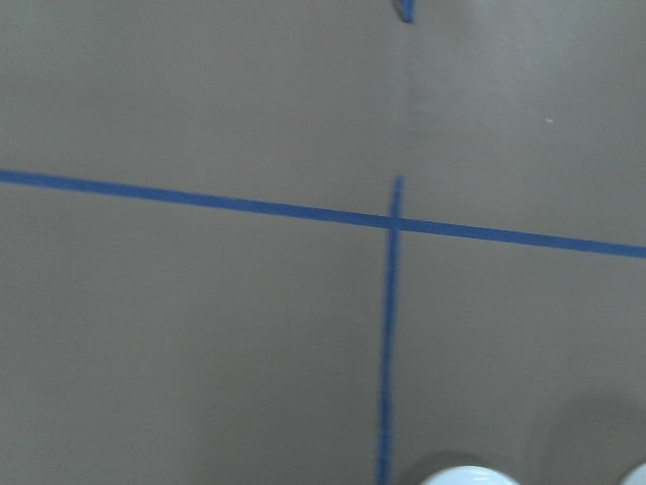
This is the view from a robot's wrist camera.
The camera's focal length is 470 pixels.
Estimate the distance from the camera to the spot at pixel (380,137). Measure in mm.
Approx. 400 millimeters
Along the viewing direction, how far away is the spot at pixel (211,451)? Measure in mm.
Approx. 379 millimeters
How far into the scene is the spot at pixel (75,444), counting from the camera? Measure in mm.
Approx. 381 millimeters
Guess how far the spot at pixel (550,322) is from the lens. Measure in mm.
Approx. 389 millimeters
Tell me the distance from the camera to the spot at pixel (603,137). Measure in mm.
Approx. 406 millimeters
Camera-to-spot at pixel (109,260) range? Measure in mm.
Approx. 396 millimeters
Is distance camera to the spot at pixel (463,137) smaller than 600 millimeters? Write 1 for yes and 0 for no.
1
